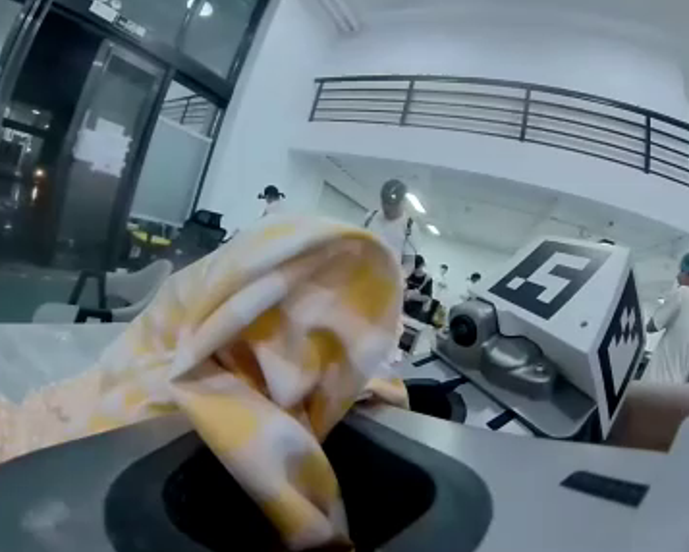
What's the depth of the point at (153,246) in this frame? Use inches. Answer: 98 inches
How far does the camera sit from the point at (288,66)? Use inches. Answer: 136 inches
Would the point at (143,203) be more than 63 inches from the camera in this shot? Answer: yes
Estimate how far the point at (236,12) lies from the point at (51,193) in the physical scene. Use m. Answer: 3.25 metres
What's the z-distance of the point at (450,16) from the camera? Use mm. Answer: 3222 millimetres
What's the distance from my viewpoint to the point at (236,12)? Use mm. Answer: 2800 millimetres
